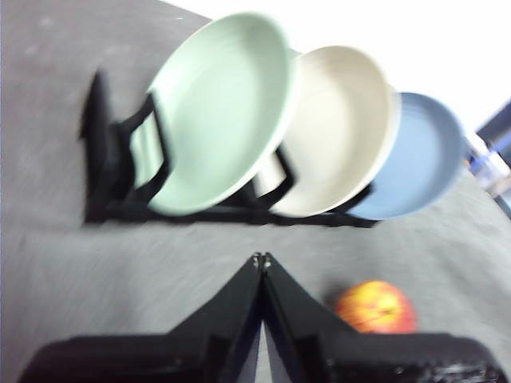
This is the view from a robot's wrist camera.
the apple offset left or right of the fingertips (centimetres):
right: 10.8
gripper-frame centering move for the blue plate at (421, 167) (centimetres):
right: 21.5; down: 7.0
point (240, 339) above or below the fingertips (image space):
below
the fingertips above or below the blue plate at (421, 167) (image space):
below
